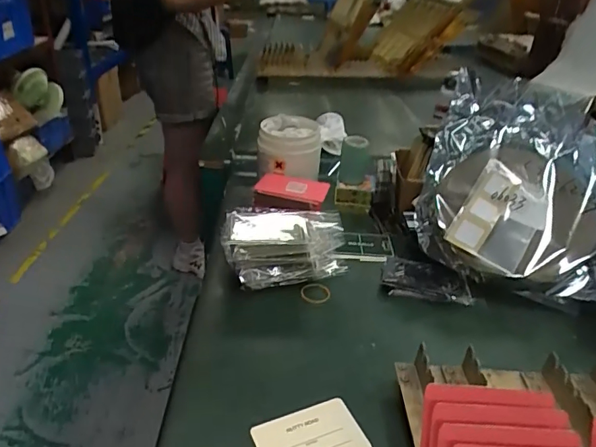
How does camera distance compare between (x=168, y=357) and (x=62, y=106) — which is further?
(x=62, y=106)

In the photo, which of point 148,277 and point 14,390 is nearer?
point 14,390

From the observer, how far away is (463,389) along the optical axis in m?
0.321

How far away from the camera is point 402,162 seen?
0.730 metres

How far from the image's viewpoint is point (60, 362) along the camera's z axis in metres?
1.332

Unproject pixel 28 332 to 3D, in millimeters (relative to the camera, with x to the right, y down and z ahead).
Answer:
(-869, 352, 1449)

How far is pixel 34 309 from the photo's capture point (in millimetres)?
1535

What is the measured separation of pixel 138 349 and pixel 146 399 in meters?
0.217

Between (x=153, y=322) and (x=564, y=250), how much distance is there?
1291 mm

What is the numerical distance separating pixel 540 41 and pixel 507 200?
0.860 meters

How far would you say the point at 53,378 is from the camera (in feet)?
4.230

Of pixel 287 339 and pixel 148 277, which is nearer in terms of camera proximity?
pixel 287 339

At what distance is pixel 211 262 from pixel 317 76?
0.755 meters

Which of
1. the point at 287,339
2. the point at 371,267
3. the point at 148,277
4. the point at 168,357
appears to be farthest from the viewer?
the point at 148,277

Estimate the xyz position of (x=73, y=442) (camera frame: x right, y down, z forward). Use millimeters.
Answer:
(-556, 542, 1121)

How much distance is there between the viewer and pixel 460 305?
524 mm

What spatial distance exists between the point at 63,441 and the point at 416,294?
1.034 m

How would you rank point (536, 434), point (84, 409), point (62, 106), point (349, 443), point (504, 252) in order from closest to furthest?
point (536, 434) < point (349, 443) < point (504, 252) < point (84, 409) < point (62, 106)

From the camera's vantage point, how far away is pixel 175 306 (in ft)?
5.184

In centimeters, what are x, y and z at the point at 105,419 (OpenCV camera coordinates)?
(-49.2, 50.0, 116.0)

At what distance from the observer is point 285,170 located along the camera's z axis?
0.665 m

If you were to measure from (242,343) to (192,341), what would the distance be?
0.167ft

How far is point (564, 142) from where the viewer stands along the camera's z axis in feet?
1.890
